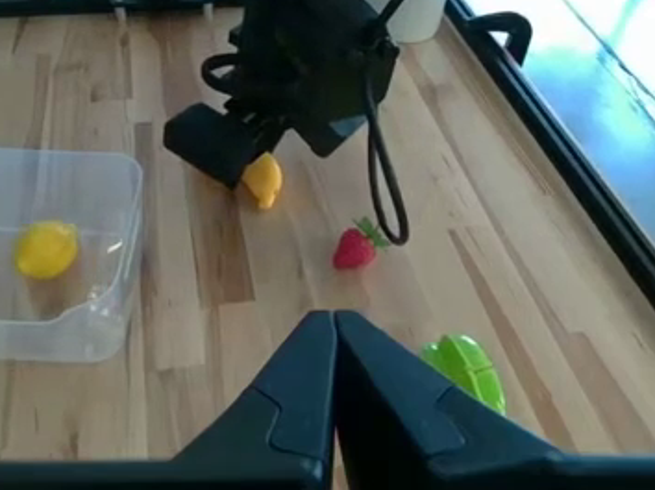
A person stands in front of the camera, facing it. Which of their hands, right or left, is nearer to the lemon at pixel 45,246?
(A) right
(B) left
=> A
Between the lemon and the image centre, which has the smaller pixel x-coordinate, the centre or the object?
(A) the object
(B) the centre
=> A
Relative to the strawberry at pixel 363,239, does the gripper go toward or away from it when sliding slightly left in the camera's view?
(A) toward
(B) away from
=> B
